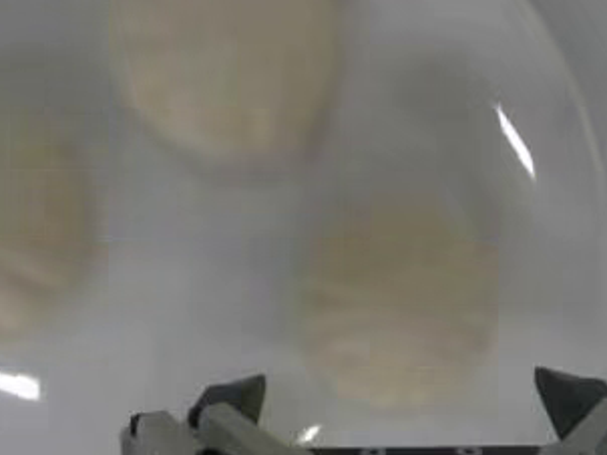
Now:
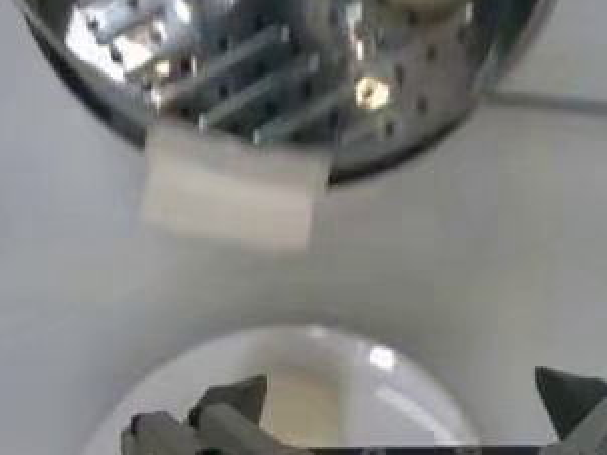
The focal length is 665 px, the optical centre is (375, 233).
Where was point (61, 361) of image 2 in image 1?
out of view
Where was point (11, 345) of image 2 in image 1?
out of view
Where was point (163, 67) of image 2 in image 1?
out of view
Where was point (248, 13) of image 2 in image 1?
out of view
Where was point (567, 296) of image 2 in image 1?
out of view
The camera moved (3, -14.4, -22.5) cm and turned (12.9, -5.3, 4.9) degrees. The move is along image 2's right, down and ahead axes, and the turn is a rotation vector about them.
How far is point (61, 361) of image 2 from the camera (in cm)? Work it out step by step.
In image 1: out of view, so can't triangulate
Estimated depth: about 46.1 cm
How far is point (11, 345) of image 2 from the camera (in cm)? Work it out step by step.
In image 1: out of view, so can't triangulate
Estimated depth: about 45.7 cm
